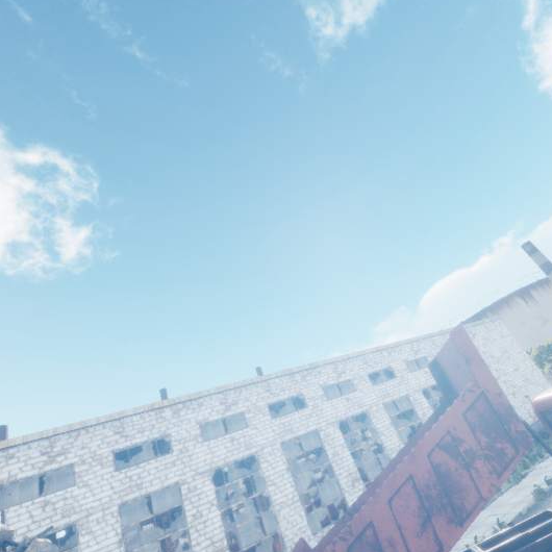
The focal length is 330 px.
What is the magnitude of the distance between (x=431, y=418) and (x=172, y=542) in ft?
105

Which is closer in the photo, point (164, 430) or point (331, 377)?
point (164, 430)

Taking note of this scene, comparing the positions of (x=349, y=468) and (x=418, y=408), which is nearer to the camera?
(x=349, y=468)

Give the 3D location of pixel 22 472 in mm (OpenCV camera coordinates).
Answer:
(-11788, 9353, 16066)

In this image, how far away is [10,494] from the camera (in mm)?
20674

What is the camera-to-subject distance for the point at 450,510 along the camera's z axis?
5.74m

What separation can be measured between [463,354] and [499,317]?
37.7 metres

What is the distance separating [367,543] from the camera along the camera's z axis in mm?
5848

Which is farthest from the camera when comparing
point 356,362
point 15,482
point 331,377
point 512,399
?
point 512,399

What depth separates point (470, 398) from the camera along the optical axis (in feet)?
21.4

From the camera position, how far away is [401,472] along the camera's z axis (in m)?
6.22

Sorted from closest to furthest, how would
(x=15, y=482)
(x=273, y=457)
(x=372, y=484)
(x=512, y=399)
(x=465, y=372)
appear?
1. (x=465, y=372)
2. (x=372, y=484)
3. (x=15, y=482)
4. (x=273, y=457)
5. (x=512, y=399)

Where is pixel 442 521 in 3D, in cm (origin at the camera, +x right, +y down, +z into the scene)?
(306, 455, 570)

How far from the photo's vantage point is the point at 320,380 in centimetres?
2431

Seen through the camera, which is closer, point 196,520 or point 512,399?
point 196,520

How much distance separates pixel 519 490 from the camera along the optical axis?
15.2 m

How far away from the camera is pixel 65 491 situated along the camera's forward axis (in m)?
16.1

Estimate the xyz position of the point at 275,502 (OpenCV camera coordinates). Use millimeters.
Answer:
(25, 12972, 18280)

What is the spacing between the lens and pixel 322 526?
30050 millimetres

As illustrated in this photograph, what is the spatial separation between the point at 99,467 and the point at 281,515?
32.6ft

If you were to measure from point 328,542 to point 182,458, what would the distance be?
12378mm

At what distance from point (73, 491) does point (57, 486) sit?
1249 cm

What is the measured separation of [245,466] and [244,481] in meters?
1.68
